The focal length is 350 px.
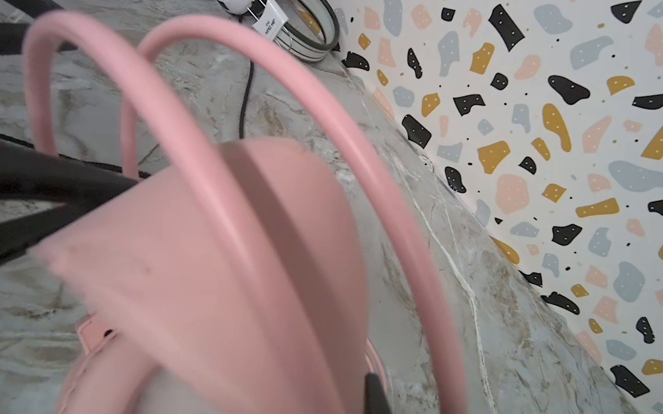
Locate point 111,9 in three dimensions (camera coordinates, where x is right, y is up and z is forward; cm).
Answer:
(-24.7, 21.0, 40.8)

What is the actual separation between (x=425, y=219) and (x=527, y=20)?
27.2cm

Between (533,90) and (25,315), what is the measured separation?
1.829ft

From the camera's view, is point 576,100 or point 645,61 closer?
point 645,61

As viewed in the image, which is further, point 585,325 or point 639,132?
point 585,325

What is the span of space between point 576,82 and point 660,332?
0.359 m

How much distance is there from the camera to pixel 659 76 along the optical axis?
0.364 metres

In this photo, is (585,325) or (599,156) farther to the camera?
(585,325)

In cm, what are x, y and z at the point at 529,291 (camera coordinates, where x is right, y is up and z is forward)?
(30.8, -12.1, 52.8)

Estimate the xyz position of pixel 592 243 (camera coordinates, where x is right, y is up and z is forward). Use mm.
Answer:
(377, -48, 482)

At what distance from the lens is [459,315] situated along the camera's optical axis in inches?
17.21

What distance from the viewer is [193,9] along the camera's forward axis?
18.53 inches

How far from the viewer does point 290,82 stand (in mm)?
78

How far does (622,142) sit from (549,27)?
161 mm

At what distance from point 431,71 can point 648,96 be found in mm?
267

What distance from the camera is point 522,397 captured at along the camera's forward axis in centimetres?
42.3

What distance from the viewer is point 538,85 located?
440mm

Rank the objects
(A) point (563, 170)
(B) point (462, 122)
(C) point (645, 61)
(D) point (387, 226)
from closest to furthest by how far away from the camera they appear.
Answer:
(D) point (387, 226), (C) point (645, 61), (A) point (563, 170), (B) point (462, 122)

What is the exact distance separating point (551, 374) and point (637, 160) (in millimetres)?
283

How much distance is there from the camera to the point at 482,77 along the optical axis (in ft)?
1.573

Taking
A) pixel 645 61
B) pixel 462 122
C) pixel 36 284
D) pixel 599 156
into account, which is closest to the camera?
pixel 36 284

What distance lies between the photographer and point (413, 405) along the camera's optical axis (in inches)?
13.91

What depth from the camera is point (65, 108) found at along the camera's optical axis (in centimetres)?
33.4
